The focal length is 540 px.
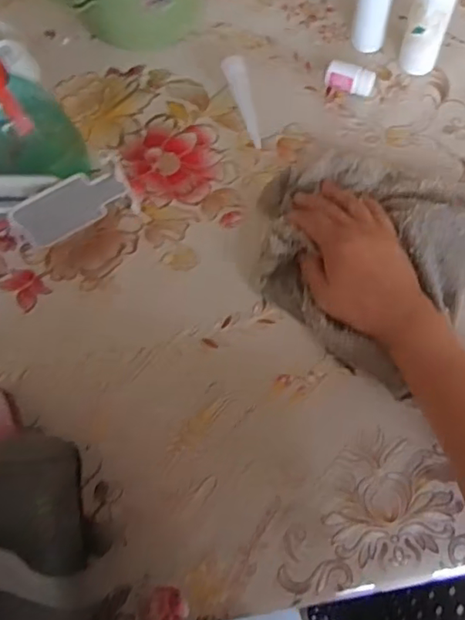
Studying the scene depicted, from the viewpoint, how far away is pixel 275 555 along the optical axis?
1.323 feet

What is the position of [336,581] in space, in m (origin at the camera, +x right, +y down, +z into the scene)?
(0.077, 0.200, 0.393)

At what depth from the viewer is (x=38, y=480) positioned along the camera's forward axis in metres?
0.360

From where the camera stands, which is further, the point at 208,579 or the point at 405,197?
the point at 405,197

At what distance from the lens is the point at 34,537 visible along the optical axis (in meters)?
0.357

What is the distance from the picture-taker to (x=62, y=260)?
1.660 feet

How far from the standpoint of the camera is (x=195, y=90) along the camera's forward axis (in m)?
0.561

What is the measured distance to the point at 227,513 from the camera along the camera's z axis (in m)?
0.420

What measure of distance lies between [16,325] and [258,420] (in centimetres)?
22.2

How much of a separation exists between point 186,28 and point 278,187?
209 mm

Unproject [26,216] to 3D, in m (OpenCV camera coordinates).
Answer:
(-0.178, -0.083, 0.506)

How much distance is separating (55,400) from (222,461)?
0.145 metres

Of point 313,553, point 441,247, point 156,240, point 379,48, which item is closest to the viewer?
point 313,553

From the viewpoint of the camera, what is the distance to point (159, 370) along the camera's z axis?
1.521ft

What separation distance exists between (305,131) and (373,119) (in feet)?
0.229

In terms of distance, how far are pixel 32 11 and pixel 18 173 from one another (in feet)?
0.793

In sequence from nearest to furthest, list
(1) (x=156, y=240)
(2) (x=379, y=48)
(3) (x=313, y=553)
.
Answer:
(3) (x=313, y=553) < (1) (x=156, y=240) < (2) (x=379, y=48)

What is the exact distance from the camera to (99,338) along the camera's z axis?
1.550ft

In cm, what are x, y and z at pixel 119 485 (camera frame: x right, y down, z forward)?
(-8.5, 13.6, 43.6)

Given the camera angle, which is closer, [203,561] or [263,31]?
[203,561]

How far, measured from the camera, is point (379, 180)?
49.0cm

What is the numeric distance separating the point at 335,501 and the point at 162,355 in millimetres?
184

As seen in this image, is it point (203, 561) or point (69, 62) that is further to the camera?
point (69, 62)
